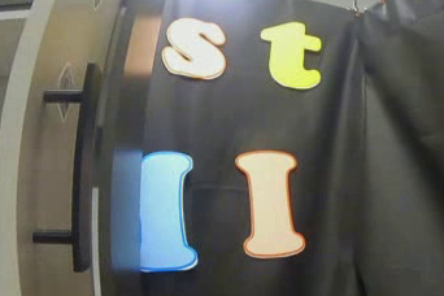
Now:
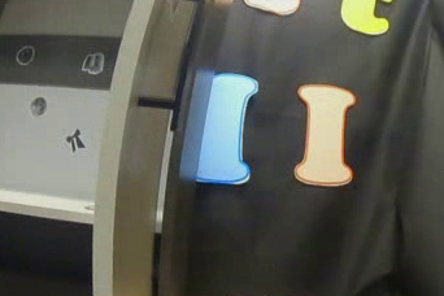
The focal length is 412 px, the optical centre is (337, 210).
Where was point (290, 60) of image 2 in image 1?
[222, 128]
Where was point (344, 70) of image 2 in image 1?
[281, 131]
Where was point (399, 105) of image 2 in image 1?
[342, 161]
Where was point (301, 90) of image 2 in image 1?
[238, 159]
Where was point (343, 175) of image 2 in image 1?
[295, 244]
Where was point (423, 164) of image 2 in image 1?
[376, 216]
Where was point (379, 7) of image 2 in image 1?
[308, 57]
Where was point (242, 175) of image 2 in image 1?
[189, 260]
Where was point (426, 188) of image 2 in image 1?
[383, 241]
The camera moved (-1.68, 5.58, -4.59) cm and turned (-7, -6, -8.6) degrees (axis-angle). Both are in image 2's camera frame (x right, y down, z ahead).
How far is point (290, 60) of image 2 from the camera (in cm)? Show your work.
Match in image 1: (222, 128)
Lens distortion: too large to triangulate
Depth by eye ≈ 107.3 cm
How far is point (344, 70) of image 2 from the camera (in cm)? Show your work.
Match in image 1: (281, 131)
Lens distortion: too large to triangulate
Depth by eye ≈ 115.9 cm
